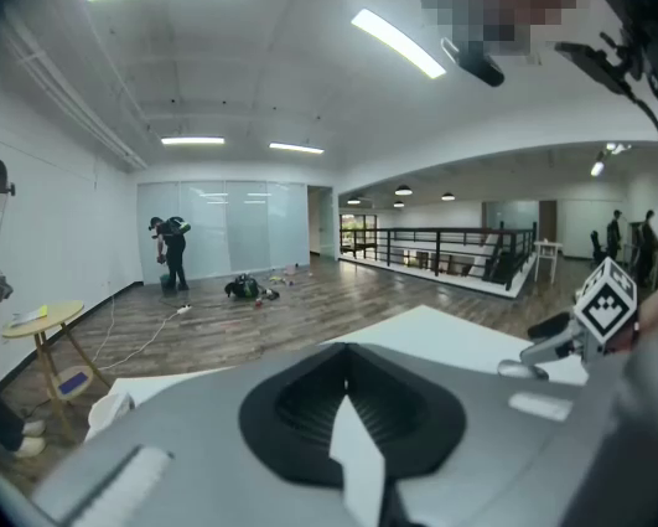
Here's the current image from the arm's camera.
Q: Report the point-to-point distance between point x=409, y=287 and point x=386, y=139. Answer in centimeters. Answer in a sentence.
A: The Euclidean distance from point x=409, y=287 to point x=386, y=139 measures 295 cm.
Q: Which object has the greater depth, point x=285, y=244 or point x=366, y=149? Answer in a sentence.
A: Measured from the camera, the farther of point x=285, y=244 and point x=366, y=149 is point x=285, y=244.
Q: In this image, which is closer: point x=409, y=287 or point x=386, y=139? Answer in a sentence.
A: Of the two, point x=409, y=287 and point x=386, y=139, the one nearest the camera is point x=409, y=287.
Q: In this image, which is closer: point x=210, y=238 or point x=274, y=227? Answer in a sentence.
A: Checking point x=210, y=238 against point x=274, y=227, the one with less depth is point x=210, y=238.
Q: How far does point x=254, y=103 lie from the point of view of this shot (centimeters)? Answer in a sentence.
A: In camera coordinates, point x=254, y=103 has a depth of 275 cm.
